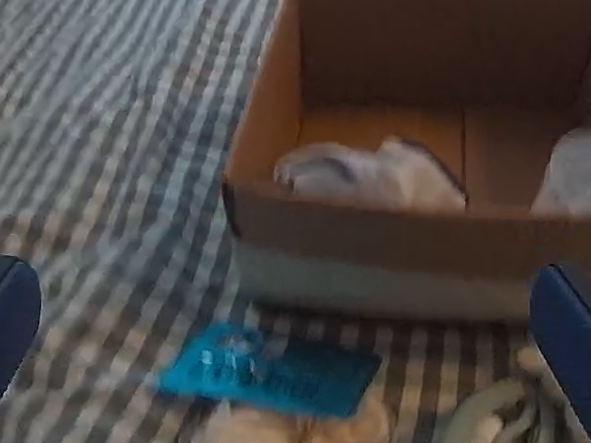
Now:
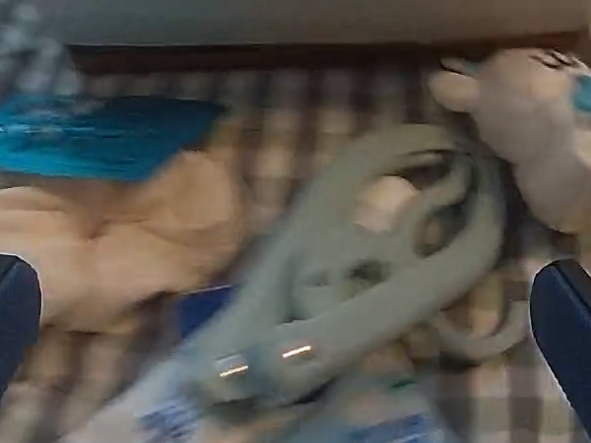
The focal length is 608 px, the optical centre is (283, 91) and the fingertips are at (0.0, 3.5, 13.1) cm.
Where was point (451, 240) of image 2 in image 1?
out of view
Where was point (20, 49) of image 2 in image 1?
[209, 284]
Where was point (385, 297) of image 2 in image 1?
out of view
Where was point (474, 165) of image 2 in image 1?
[538, 408]
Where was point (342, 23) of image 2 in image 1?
[460, 309]
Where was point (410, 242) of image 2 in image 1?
out of view
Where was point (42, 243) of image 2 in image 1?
out of view
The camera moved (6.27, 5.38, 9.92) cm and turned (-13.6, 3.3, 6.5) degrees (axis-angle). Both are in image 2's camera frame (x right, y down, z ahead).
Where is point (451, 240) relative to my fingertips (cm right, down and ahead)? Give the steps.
In image 1: out of view, so can't triangulate
Estimated depth ~ 16.2 cm
Right of the camera ~ 4.7 cm
Down from the camera ~ 4.2 cm
From the fingertips = (right, down, depth) - fingertips = (4.7, 4.2, 16.2) - (0.0, 3.5, 13.1) = (4.7, 0.7, 3.1) cm
Between the fingers? no
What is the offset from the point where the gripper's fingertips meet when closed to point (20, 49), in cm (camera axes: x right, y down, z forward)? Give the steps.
In image 1: (209, 284)
Lens distortion: too large to triangulate
Estimated depth ~ 25.0 cm
Right of the camera ~ -11.6 cm
Down from the camera ~ -1.8 cm
From the fingertips = (right, down, depth) - fingertips = (-11.6, -1.8, 25.0) - (0.0, 3.5, 13.1) = (-11.6, -5.3, 11.9) cm
Between the fingers? no
